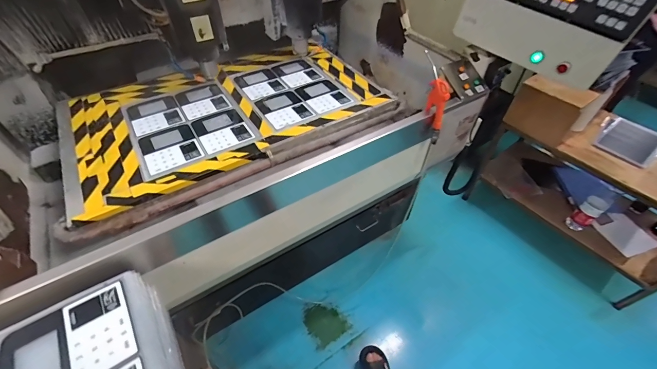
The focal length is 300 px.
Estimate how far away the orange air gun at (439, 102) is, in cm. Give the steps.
Edges: (432, 61), (432, 144)
Real size ≈ 24.1 cm
Size in the image = 144 - 61 = 83 px
Depth = focal length * real size / size in the image = 300 * 24.1 / 83 = 87.1 cm
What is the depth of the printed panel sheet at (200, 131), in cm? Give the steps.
Edges: (141, 173), (259, 132)
Real size ≈ 39.2 cm
Size in the image = sqrt((259 - 141)^2 + (173 - 132)^2) = 125 px
Depth = focal length * real size / size in the image = 300 * 39.2 / 125 = 94.1 cm
